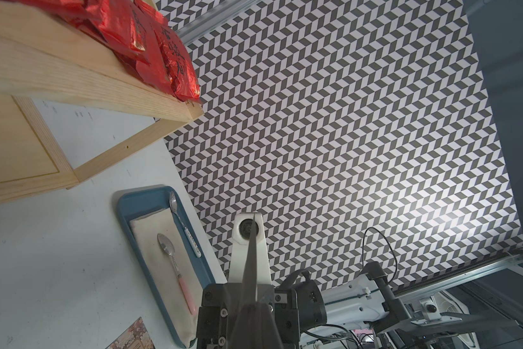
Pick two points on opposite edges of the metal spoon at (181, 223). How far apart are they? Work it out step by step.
Actual span ≈ 17.9 cm
Endpoints: (169, 195), (197, 257)
Apparent span = sqrt((197 - 169)^2 + (257 - 195)^2) = 68 px
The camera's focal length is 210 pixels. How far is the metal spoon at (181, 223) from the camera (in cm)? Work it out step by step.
Distance = focal length * actual span / apparent span = 210 * 17.9 / 68 = 55.3 cm
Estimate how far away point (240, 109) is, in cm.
68.1
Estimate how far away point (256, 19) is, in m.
0.64
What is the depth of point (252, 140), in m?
0.69
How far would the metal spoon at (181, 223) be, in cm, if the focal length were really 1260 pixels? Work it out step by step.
Distance = focal length * actual span / apparent span = 1260 * 17.9 / 68 = 331.7 cm
